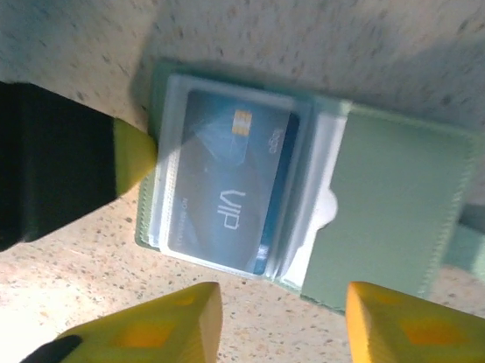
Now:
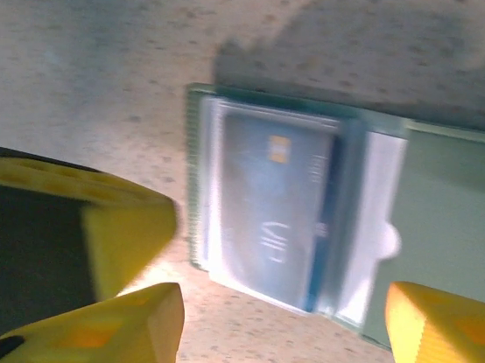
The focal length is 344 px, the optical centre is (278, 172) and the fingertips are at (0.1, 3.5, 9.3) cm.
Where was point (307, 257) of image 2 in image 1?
[261, 223]
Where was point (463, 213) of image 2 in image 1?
[387, 181]
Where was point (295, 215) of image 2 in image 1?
[252, 183]
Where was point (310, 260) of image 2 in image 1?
[263, 226]
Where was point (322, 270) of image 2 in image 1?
[271, 236]
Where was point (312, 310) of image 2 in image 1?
[260, 274]
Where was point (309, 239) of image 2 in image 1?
[264, 206]
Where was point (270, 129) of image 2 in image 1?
[235, 104]
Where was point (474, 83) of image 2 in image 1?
[392, 76]
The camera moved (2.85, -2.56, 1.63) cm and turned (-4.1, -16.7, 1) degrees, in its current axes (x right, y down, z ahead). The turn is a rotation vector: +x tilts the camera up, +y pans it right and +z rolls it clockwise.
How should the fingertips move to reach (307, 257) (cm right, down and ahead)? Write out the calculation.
Same point in image 1: (261, 223)
Lens distortion: small
Corrected for the turn = (261, 223) rotated by (4.1, 16.7, -1) degrees = (363, 198)
Disparity in y = 198 - 257 = -59 px
Pixels from centre = 198 - 172 = 26 px
Depth = (focal length * move down - pixels from centre * move ahead) / disparity = (344 * (-2.56) - 26 * 1.63) / (-59) = (-880.64 - 42.38) / (-59) = -923.02 / (-59) = 15.6 cm
Right of the camera = (x - centre x) * depth / focal length = (307 - 278) * 15.6 / 344 = 1.3 cm
Down from the camera = (y - centre y) * depth / focal length = (257 - 172) * 15.6 / 344 = 3.9 cm
Offset = (right, down, depth) - fingertips = (1.3, 3.9, 15.6) - (0.1, 3.5, 9.3) = (1.2, 0.4, 6.3) cm
Between the fingers? no
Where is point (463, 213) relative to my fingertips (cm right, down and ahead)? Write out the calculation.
Same point in image 1: (387, 181)
Lens distortion: small
Corrected for the turn = (387, 181) rotated by (4.1, 16.7, -1) degrees = (513, 152)
Disparity in y = 152 - 213 = -61 px
Pixels from centre = 152 - 172 = -20 px
Depth = (focal length * move down - pixels from centre * move ahead) / disparity = (344 * (-2.56) - (-20) * 1.63) / (-61) = (-880.64 - (-32.6)) / (-61) = -848.04 / (-61) = 13.9 cm
Right of the camera = (x - centre x) * depth / focal length = (463 - 278) * 13.9 / 344 = 7.5 cm
Down from the camera = (y - centre y) * depth / focal length = (213 - 172) * 13.9 / 344 = 1.7 cm
Offset = (right, down, depth) - fingertips = (7.5, 1.7, 13.9) - (0.1, 3.5, 9.3) = (7.4, -1.8, 4.6) cm
Between the fingers? no
